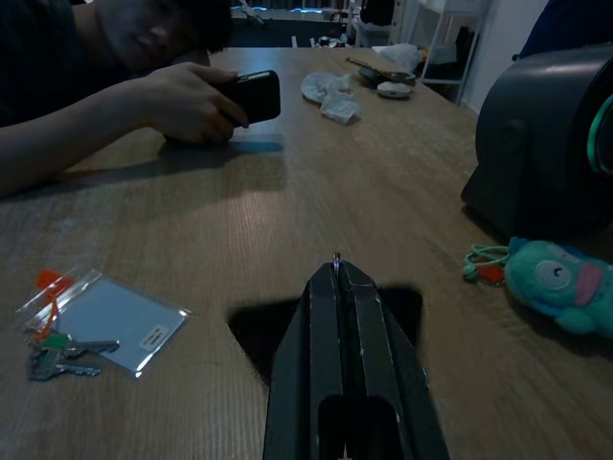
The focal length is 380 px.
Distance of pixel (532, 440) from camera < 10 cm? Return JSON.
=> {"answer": false}
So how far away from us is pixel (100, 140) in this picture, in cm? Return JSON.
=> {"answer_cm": 44.1}
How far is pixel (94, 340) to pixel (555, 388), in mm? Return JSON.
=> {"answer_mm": 329}
